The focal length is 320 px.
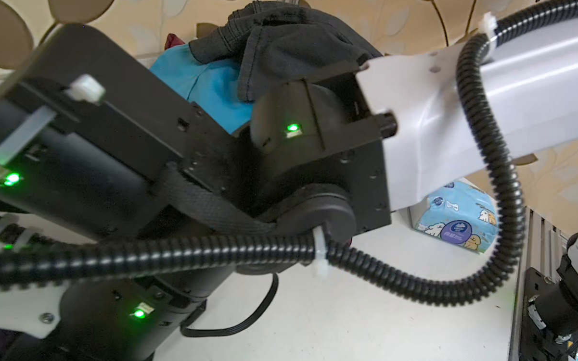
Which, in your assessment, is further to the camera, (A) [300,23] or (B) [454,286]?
(A) [300,23]

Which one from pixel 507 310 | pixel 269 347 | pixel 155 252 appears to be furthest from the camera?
pixel 507 310

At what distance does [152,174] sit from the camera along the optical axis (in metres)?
0.135

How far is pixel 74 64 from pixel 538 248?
72.3 centimetres

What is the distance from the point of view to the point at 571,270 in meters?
0.367

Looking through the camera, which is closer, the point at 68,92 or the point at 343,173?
the point at 68,92

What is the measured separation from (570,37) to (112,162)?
202mm

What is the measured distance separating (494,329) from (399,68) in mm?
409

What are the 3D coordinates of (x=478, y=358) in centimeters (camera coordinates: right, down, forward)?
(23.7, 21.0, 35.2)

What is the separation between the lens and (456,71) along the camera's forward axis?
0.439ft

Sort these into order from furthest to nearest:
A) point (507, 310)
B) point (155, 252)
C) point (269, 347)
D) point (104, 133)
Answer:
point (507, 310) > point (269, 347) > point (104, 133) > point (155, 252)

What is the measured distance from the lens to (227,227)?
13.0cm

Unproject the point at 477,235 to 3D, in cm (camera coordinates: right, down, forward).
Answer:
(30.3, 8.2, 46.8)

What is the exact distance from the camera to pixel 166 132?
133 millimetres

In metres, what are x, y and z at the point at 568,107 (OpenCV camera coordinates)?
(0.141, -0.035, 0.144)

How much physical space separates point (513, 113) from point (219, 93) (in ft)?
1.363

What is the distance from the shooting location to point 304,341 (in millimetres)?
325

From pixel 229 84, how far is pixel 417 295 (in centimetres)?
45.0

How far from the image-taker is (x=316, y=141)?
0.139 m

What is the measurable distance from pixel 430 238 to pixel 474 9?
450mm

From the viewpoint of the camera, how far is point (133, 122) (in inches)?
4.90

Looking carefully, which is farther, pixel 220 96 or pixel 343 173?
pixel 220 96

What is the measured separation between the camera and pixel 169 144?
131 mm
